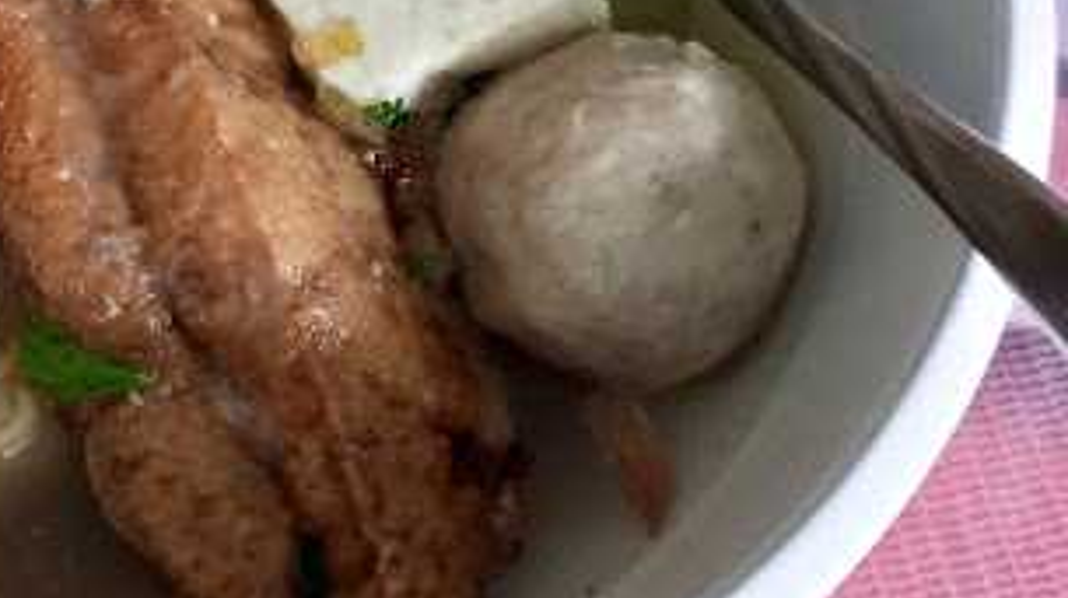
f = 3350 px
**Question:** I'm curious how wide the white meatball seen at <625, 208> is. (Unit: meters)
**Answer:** The white meatball seen at <625, 208>: about 0.034 metres.

